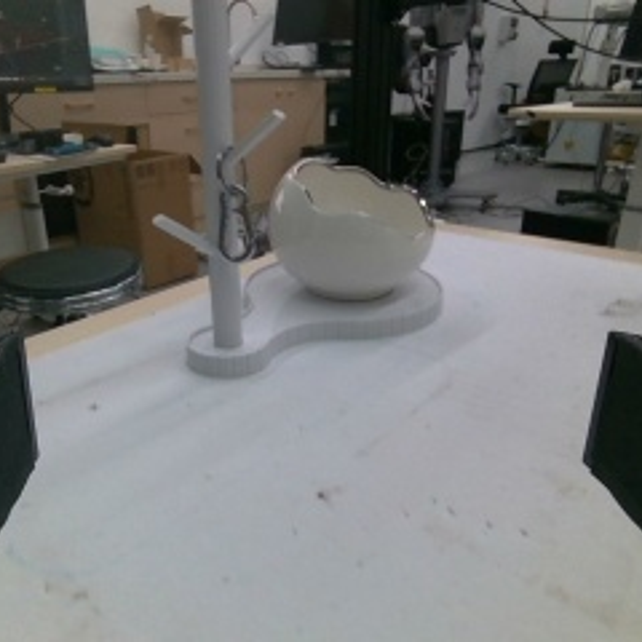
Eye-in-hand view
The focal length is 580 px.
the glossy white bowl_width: 12.2 cm
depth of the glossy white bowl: 42.0 cm
